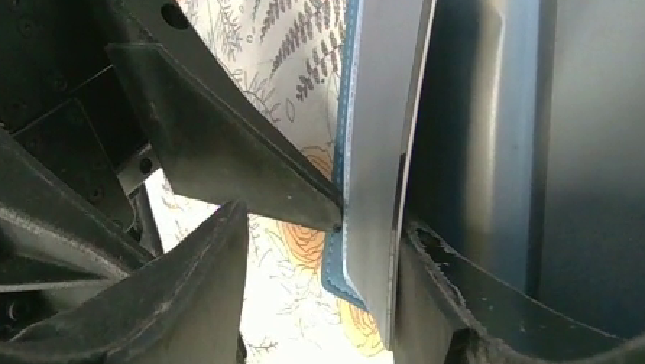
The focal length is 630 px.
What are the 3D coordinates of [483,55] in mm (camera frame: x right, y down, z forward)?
(31, -24, 119)

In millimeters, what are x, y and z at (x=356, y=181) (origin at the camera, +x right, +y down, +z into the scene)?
(9, 0, 165)

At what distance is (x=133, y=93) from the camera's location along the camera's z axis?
195 mm

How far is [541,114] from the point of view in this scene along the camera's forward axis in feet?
0.366

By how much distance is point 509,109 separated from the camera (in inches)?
4.55

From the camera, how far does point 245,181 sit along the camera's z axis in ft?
0.623

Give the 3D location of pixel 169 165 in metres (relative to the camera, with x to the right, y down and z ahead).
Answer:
(-0.051, -0.006, 0.207)

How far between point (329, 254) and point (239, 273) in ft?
0.185

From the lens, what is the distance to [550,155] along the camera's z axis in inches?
4.34

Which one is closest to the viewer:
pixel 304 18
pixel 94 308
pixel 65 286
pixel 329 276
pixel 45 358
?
pixel 45 358

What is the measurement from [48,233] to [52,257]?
0.058 ft

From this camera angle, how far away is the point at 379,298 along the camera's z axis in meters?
0.154

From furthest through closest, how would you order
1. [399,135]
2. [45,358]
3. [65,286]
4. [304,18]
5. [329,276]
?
1. [304,18]
2. [329,276]
3. [65,286]
4. [399,135]
5. [45,358]

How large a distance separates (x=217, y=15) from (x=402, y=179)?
0.577 feet

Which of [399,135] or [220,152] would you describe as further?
[220,152]

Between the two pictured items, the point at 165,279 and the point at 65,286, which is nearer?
the point at 165,279

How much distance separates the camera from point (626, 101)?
99mm

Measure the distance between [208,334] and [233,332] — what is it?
26 mm

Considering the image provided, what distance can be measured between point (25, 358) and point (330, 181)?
147 mm

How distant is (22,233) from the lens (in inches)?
6.32

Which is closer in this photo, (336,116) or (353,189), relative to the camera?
(353,189)

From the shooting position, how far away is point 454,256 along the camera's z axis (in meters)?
0.108

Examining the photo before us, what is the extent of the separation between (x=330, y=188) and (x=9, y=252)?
3.50 inches
